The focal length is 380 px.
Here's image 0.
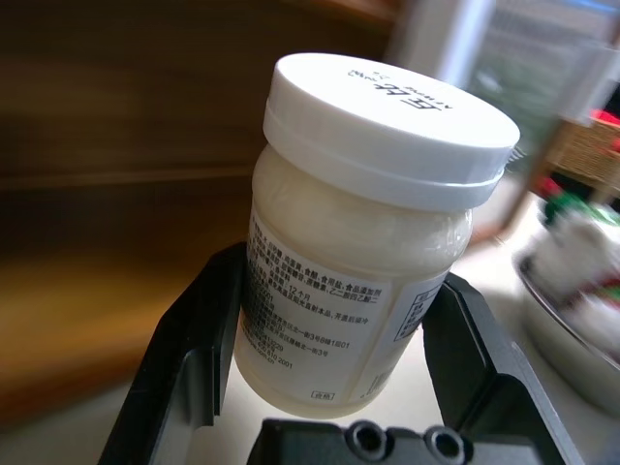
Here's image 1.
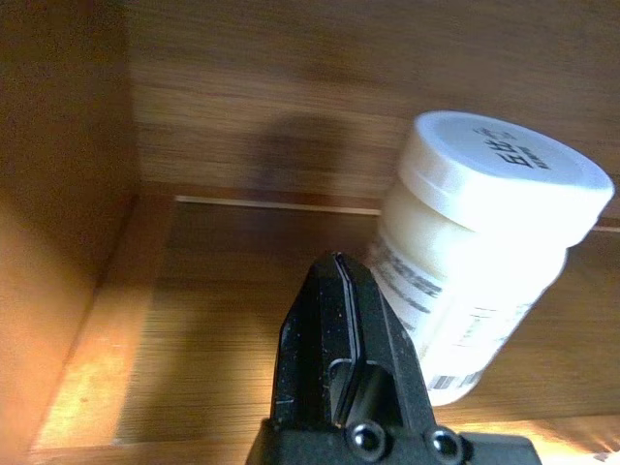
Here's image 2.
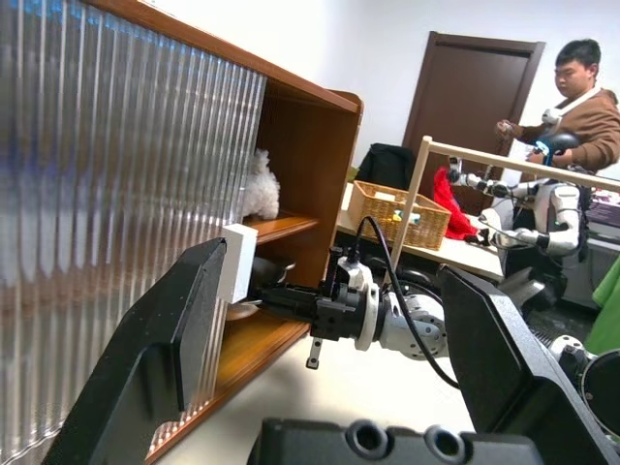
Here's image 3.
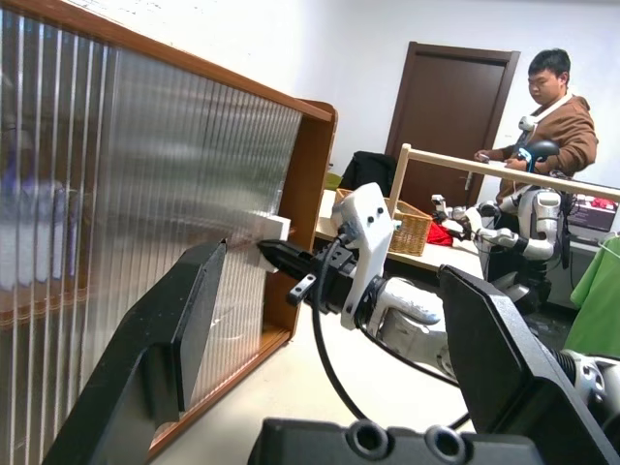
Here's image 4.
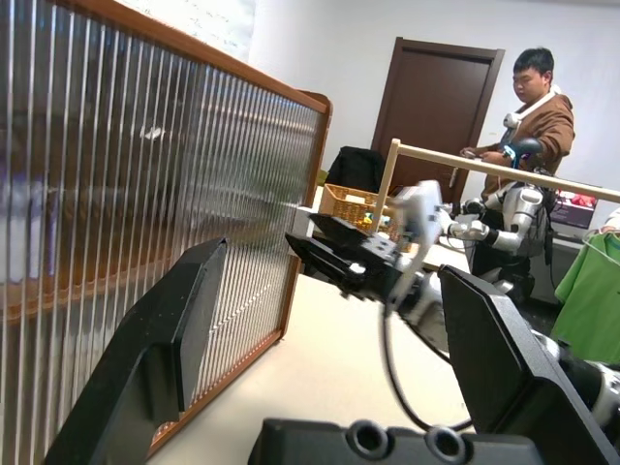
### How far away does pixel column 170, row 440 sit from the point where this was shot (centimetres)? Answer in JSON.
{"answer_cm": 34.2}

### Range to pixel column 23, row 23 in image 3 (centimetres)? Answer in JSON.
{"answer_cm": 15.7}

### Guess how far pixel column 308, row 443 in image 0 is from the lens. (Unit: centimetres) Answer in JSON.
{"answer_cm": 5.9}

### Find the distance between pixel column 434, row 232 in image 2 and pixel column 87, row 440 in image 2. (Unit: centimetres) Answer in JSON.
{"answer_cm": 123.5}

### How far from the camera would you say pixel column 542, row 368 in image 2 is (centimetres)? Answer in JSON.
{"answer_cm": 7.1}

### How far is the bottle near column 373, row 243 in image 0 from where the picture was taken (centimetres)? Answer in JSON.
{"answer_cm": 7.1}

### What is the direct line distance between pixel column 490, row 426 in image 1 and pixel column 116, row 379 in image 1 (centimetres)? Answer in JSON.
{"answer_cm": 14.7}

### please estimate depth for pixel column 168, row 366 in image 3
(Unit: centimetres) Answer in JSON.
{"answer_cm": 7.1}

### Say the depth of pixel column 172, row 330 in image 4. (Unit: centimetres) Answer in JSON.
{"answer_cm": 7.2}

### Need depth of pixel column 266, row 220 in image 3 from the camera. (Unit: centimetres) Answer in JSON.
{"answer_cm": 38.9}

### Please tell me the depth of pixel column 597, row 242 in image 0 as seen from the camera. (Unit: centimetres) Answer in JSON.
{"answer_cm": 22.3}

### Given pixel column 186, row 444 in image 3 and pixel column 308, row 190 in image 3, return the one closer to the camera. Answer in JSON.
{"answer": "pixel column 186, row 444 in image 3"}

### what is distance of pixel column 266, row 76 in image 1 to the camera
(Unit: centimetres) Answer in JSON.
{"answer_cm": 20.9}

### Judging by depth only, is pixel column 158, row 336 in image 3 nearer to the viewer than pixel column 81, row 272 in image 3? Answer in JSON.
{"answer": true}

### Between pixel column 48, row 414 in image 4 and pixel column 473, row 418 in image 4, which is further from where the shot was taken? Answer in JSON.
{"answer": "pixel column 48, row 414 in image 4"}

